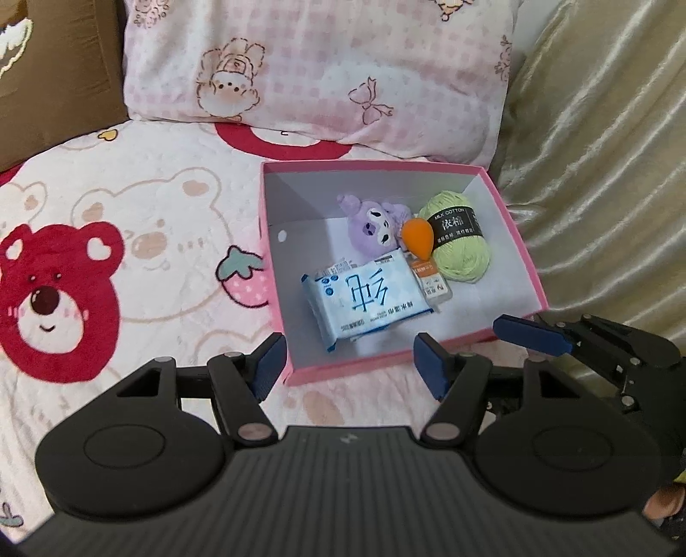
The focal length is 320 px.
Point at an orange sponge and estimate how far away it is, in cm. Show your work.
Pixel: (418, 232)
Endpoints: (417, 217), (417, 257)
Span in pixels = 257 − 217 = 40 px
True span ≈ 4.7 cm
Distance = focal length × true span / span in pixels = 320 × 4.7 / 40 = 37.6 cm
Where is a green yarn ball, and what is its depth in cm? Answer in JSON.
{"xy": [463, 260], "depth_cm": 36.5}
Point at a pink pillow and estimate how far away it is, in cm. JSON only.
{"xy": [401, 78], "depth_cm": 41.2}
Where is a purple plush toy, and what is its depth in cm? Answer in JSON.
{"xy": [375, 225], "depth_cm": 38.0}
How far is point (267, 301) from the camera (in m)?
0.35
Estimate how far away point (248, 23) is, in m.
0.33
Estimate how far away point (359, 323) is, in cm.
31.5
